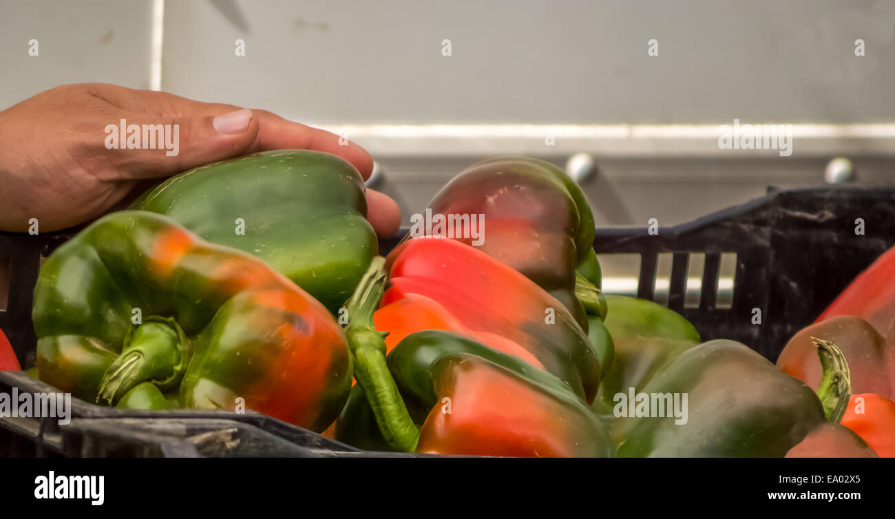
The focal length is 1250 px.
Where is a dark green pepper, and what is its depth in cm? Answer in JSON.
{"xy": [707, 391], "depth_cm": 40.0}
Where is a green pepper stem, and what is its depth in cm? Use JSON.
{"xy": [376, 363], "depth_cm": 38.6}
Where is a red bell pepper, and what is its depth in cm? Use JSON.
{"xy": [486, 308], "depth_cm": 43.9}
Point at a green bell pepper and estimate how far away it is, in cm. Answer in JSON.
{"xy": [182, 327], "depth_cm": 38.8}
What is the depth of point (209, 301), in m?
0.38
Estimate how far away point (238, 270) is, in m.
0.38
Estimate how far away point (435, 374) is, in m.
0.38
